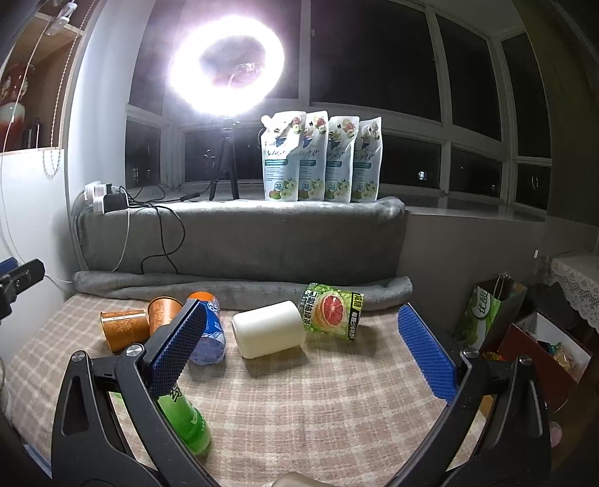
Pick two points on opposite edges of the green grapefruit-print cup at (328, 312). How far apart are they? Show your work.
Real span ≈ 7.1 cm
Edges: (324, 333), (334, 288)
Apparent span = sqrt((334 - 324)^2 + (333 - 288)^2) = 46 px
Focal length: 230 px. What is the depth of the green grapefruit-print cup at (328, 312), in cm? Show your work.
Distance = focal length * real span / apparent span = 230 * 7.1 / 46 = 35.5 cm
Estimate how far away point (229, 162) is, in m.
0.488
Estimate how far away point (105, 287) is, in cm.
38.8
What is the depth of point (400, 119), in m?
1.077
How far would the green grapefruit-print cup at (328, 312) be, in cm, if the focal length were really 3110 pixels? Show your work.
Distance = focal length * real span / apparent span = 3110 * 7.1 / 46 = 480.0 cm
